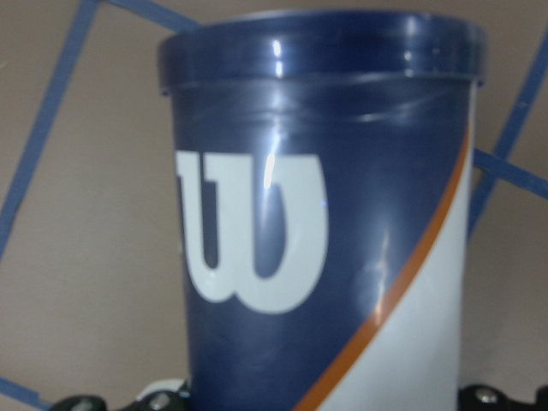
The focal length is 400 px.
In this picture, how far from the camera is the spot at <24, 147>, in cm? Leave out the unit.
22.1
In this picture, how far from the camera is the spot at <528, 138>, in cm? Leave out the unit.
22.0
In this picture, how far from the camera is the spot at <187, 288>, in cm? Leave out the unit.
9.3
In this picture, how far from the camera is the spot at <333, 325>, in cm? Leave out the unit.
7.7
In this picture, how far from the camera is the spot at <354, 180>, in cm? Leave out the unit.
7.3
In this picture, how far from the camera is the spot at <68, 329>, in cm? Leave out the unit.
23.2
